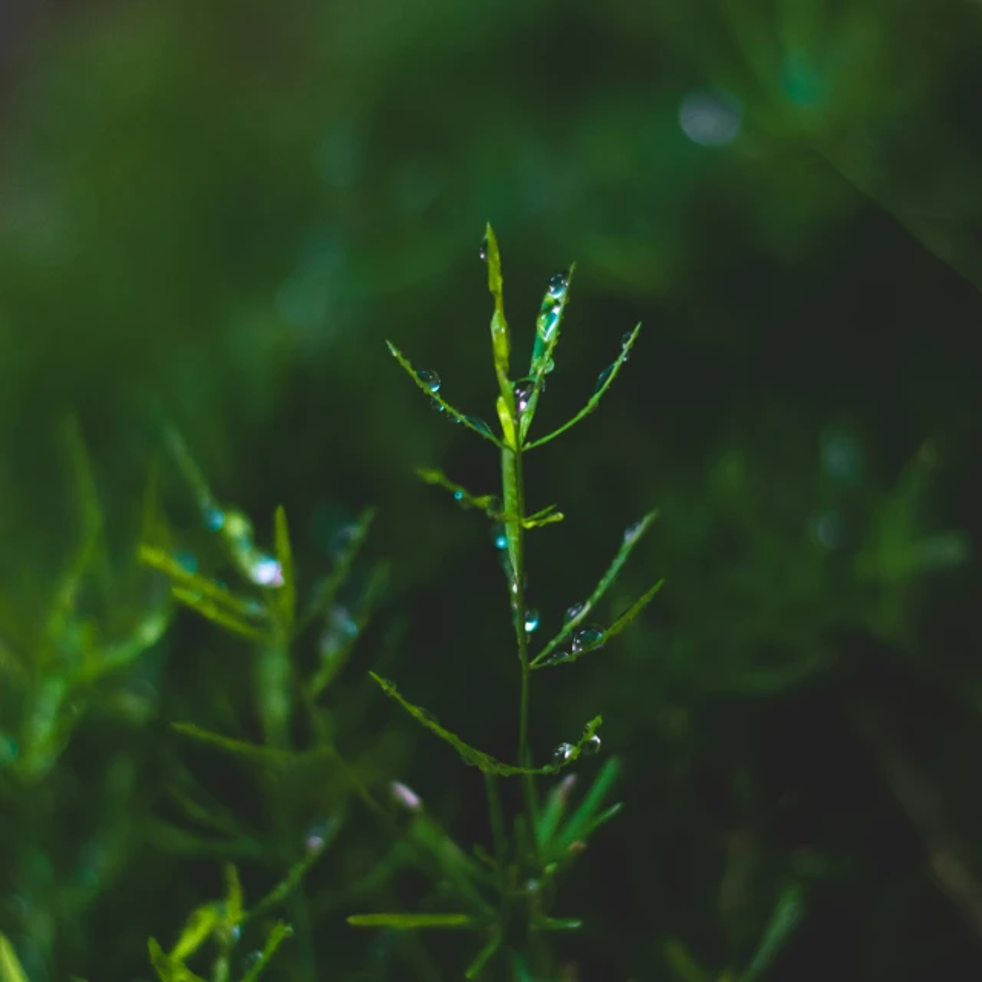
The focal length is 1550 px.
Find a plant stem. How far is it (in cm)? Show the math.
Location: (517, 597)
Edge pixels: (514, 416), (536, 858)
Apparent size = sqrt((536 - 514)^2 + (858 - 416)^2) = 443 px
Real size: about 3.7 cm
Depth = focal length * real size / apparent size = 1550 * 3.7 / 443 = 12.9 cm
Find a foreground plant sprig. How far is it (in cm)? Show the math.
Location: (583, 637)
Edge pixels: (491, 232), (516, 956)
Apparent size = sqrt((516 - 491)^2 + (956 - 232)^2) = 724 px
Real size: about 6.5 cm
Depth = focal length * real size / apparent size = 1550 * 6.5 / 724 = 13.9 cm
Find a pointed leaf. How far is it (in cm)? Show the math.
Location: (479, 755)
Edge pixels: (369, 672), (571, 761)
Apparent size = sqrt((571 - 369)^2 + (761 - 672)^2) = 221 px
Real size: about 1.8 cm
Depth = focal length * real size / apparent size = 1550 * 1.8 / 221 = 12.6 cm
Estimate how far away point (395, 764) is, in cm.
19.2
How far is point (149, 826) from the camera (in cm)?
18.5
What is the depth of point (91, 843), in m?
0.19
